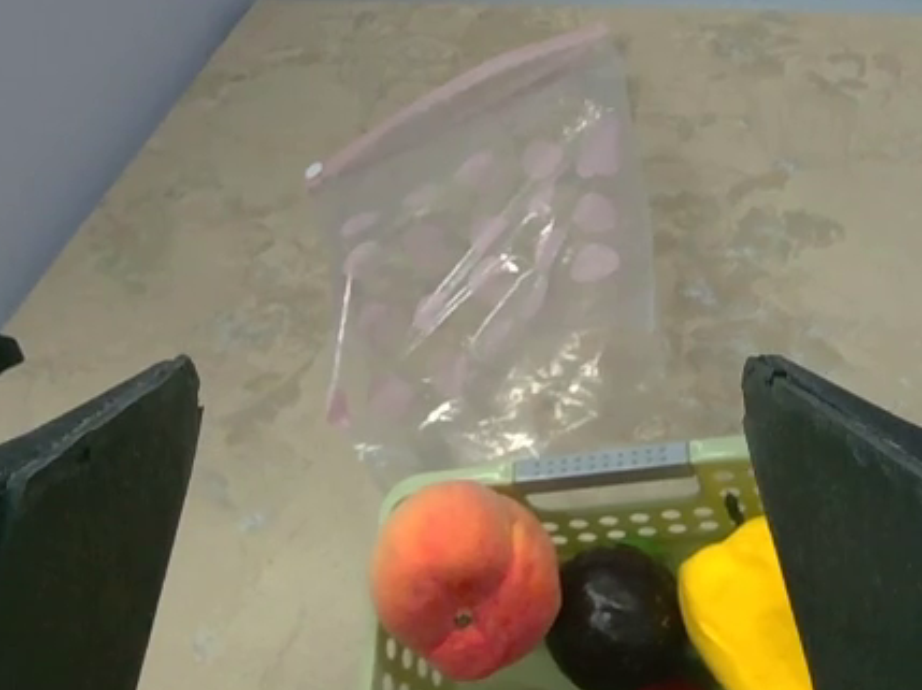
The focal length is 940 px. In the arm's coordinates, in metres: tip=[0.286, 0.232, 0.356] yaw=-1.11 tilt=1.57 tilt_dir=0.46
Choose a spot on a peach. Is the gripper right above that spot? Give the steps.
Peach: at (467, 562)
Where the gripper would land: below the picture
Offset right in the picture ≈ -0.087 m
Offset up in the picture ≈ 0.071 m
Picture right, in the arm's axes = (cos(yaw), sin(yaw)) = (cos(-1.11), sin(-1.11)) = (0.445, -0.896)
Picture up, in the arm's axes = (-sin(yaw), cos(yaw)) = (0.896, 0.445)
Move = offset right × picture right + offset up × picture up = -0.087 × (0.445, -0.896) + 0.071 × (0.896, 0.445) = (0.025, 0.110) m
Goal = tip + move = (0.286, 0.232) + (0.025, 0.110) = (0.311, 0.342) m
Length of the move = √(0.025² + 0.110²) = 0.113 m
Lined up (within 0.02 m)? 0.113 ≥ 0.02, so no
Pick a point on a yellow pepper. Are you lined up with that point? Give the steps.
Yellow pepper: at (733, 590)
Where the gripper would land: below the picture
Offset right in the picture ≈ 0.009 m
Offset up in the picture ≈ 0.065 m
Picture right, in the arm's axes = (cos(yaw), sin(yaw)) = (cos(-1.11), sin(-1.11)) = (0.445, -0.896)
Picture up, in the arm's axes = (-sin(yaw), cos(yaw)) = (0.896, 0.445)
Move = offset right × picture right + offset up × picture up = 0.009 × (0.445, -0.896) + 0.065 × (0.896, 0.445) = (0.062, 0.021) m
Goal = tip + move = (0.286, 0.232) + (0.062, 0.021) = (0.348, 0.253) m
Length of the move = √(0.062² + 0.021²) = 0.065 m
Lined up (within 0.02 m)? 0.065 ≥ 0.02, so no
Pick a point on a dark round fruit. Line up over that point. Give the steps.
Dark round fruit: at (620, 626)
Where the gripper would land: below the picture
Offset right in the picture ≈ -0.041 m
Offset up in the picture ≈ 0.061 m
Picture right, in the arm's axes = (cos(yaw), sin(yaw)) = (cos(-1.11), sin(-1.11)) = (0.445, -0.896)
Picture up, in the arm's axes = (-sin(yaw), cos(yaw)) = (0.896, 0.445)
Move = offset right × picture right + offset up × picture up = -0.041 × (0.445, -0.896) + 0.061 × (0.896, 0.445) = (0.036, 0.064) m
Goal = tip + move = (0.286, 0.232) + (0.036, 0.064) = (0.322, 0.296) m
Length of the move = √(0.036² + 0.064²) = 0.073 m
Already lined up (within 0.02 m)? 0.073 ≥ 0.02, so no
